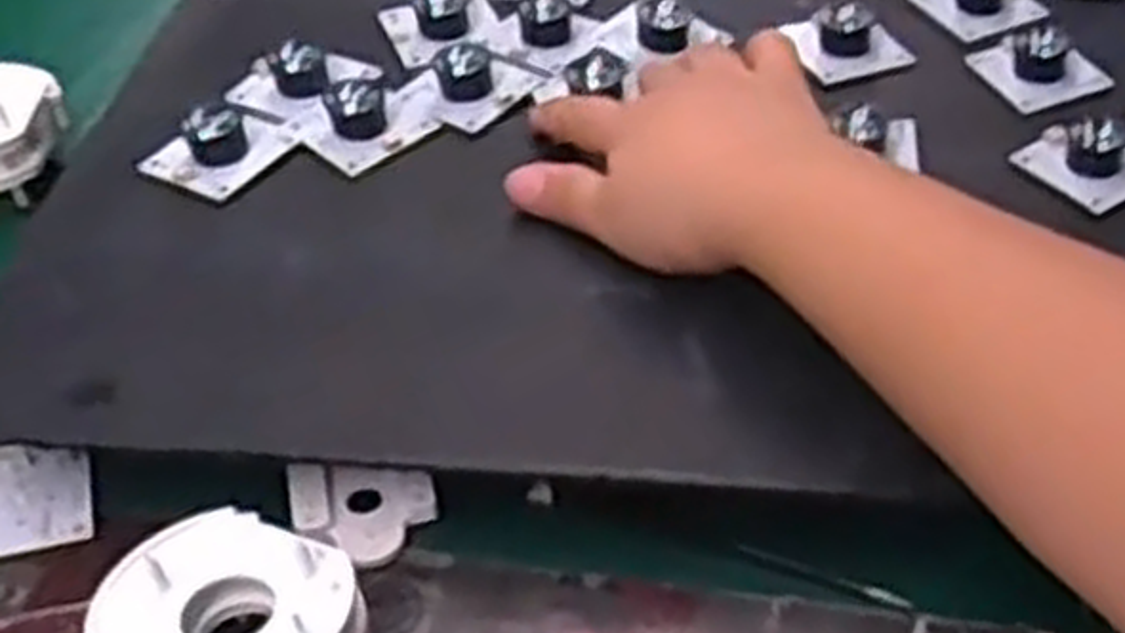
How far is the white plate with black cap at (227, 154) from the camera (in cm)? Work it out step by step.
Edges: (137, 171), (299, 139)
Real span: about 6.0 cm
Apparent span = sqrt((299 - 137)^2 + (171 - 139)^2) = 165 px
Focal length: about 1510 px
Distance from the camera = focal length * real span / apparent span = 1510 * 6.0 / 165 = 54.9 cm
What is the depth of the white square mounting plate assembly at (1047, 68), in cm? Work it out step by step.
Edges: (965, 57), (1113, 86)
Real span: about 5.9 cm
Apparent span = sqrt((1113 - 965)^2 + (86 - 57)^2) = 151 px
Distance from the camera = focal length * real span / apparent span = 1510 * 5.9 / 151 = 59.0 cm
